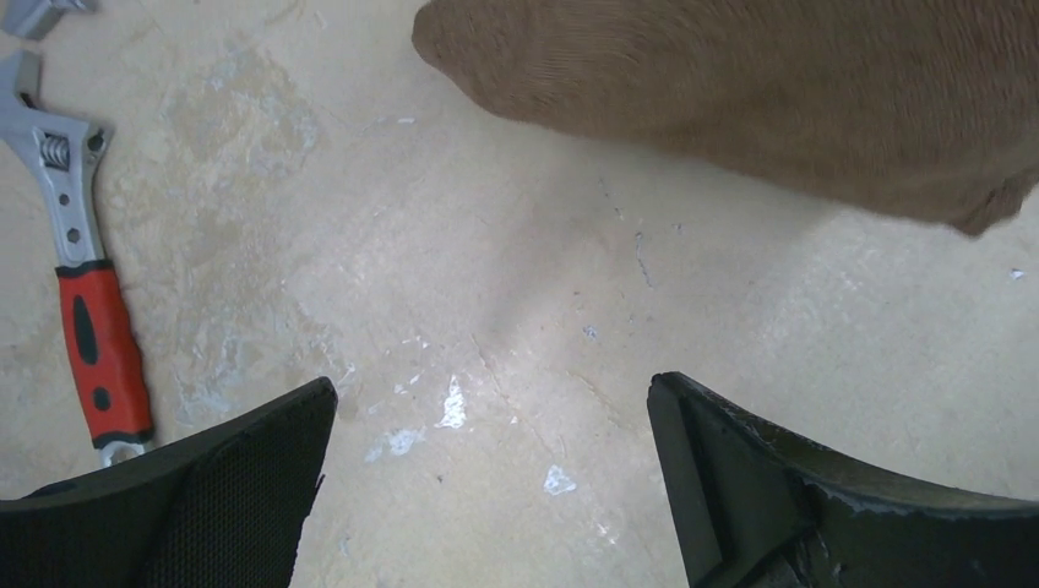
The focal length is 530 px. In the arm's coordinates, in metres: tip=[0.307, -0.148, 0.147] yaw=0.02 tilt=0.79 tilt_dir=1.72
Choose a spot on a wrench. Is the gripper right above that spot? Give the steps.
Wrench: pixel (59, 143)
Going straight down, the gripper lands at: (545, 334)
Offset right in the picture: about -0.270 m
Offset up in the picture: about 0.104 m
Picture right, in the arm's axes = (cos(yaw), sin(yaw)) = (cos(0.02), sin(0.02)) = (1.000, 0.020)
Picture up, in the arm's axes = (-sin(yaw), cos(yaw)) = (-0.020, 1.000)
Move = offset right * picture right + offset up * picture up = -0.270 * (1.000, 0.020) + 0.104 * (-0.020, 1.000) = (-0.272, 0.099) m
Goal = tip + move = (0.307, -0.148) + (-0.272, 0.099) = (0.035, -0.049) m
Distance to move = sqrt((-0.272)^2 + 0.099^2) = 0.289 m
Lined up (within 0.02 m)? 0.289 >= 0.02, so no
